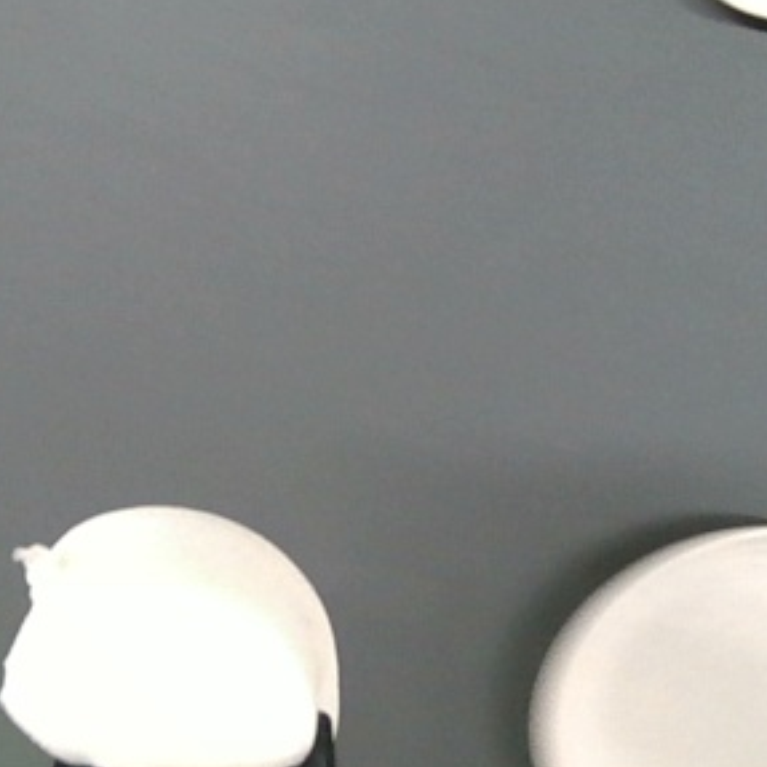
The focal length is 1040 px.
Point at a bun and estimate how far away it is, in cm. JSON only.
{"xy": [169, 669], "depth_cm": 14.2}
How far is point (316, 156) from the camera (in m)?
0.445
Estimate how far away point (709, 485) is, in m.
0.469
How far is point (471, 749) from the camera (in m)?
0.521
